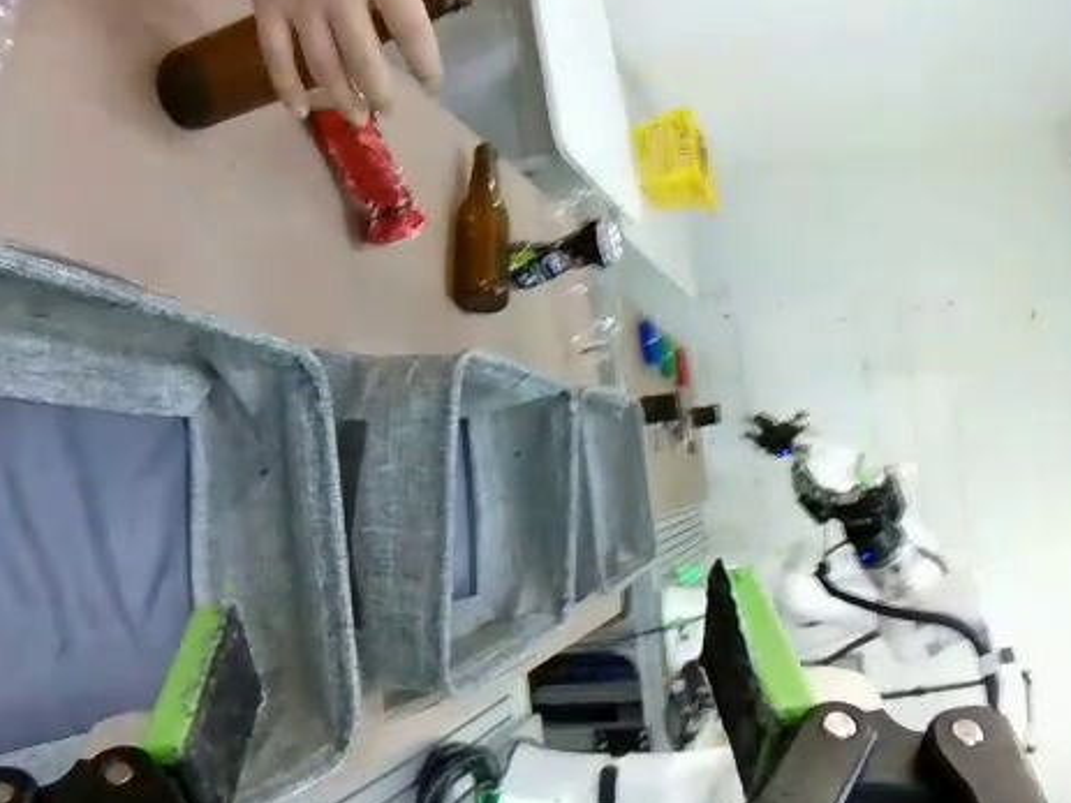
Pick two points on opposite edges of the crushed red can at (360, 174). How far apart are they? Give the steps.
Real span ≈ 4.6 cm
Edges: (341, 184), (395, 158)
Span in the image = √((395 - 341)² + (184 - 158)²) = 60 px
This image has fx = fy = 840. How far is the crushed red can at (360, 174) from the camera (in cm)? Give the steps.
Distance from the camera = focal length · real span / span in the image = 840 · 4.6 / 60 = 64.4 cm
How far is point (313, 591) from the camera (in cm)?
43.4
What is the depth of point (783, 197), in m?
3.622
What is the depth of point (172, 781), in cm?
10.0
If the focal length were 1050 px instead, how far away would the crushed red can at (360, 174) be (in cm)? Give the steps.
Distance from the camera = focal length · real span / span in the image = 1050 · 4.6 / 60 = 80.5 cm
